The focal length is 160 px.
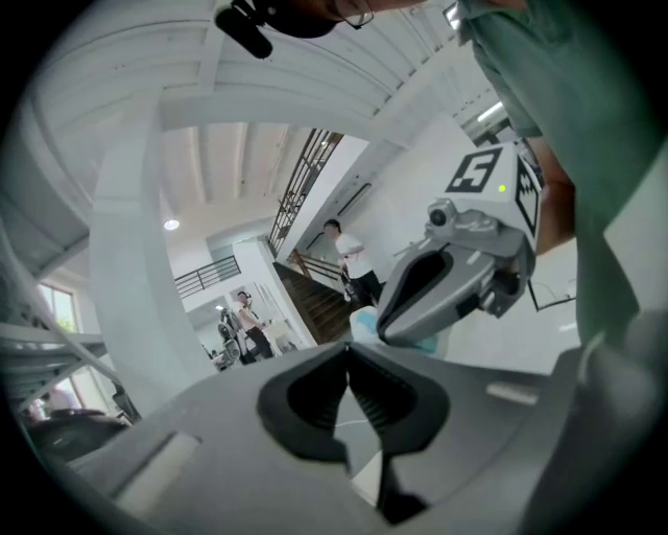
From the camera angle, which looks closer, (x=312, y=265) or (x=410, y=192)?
(x=410, y=192)

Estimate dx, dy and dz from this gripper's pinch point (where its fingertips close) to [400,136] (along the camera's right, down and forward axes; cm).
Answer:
(109.5, -232.7, 207.6)

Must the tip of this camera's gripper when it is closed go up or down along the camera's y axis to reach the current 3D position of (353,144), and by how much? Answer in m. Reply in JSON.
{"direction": "up", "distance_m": 1.974}

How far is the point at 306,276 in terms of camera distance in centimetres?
503.1

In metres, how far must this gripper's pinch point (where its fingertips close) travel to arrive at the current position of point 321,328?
3.078

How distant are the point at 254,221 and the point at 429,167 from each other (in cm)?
703.2

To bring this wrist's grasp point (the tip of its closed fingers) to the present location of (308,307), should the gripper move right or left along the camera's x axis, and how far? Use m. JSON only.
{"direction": "left", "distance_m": 0.677}

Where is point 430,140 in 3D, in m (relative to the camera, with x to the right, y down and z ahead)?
(1.857, -2.503, 2.364)

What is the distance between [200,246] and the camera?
5085 mm

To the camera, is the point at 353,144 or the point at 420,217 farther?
the point at 420,217

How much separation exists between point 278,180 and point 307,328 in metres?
6.749

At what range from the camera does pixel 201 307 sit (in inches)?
187.00

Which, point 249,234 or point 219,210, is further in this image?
point 249,234

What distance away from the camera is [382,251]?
4.255m

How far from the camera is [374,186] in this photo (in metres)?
3.694

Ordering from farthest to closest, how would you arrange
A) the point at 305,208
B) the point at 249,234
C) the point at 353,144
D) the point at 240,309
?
1. the point at 249,234
2. the point at 305,208
3. the point at 240,309
4. the point at 353,144

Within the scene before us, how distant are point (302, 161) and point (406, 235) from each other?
3.397 metres

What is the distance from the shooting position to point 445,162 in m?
2.380

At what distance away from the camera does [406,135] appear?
89.05 inches

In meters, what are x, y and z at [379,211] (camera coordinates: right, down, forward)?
(1.088, -1.407, 3.869)

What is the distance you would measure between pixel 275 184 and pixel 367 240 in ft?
17.420

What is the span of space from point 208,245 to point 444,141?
8758 mm

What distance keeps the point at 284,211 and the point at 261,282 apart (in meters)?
3.017

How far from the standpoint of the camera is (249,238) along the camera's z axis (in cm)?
786.2

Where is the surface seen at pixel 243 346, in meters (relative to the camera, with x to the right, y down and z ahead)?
(-1.876, 1.615, 2.688)

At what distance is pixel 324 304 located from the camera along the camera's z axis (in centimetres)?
365.6

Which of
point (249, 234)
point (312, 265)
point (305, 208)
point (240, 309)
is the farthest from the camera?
point (249, 234)
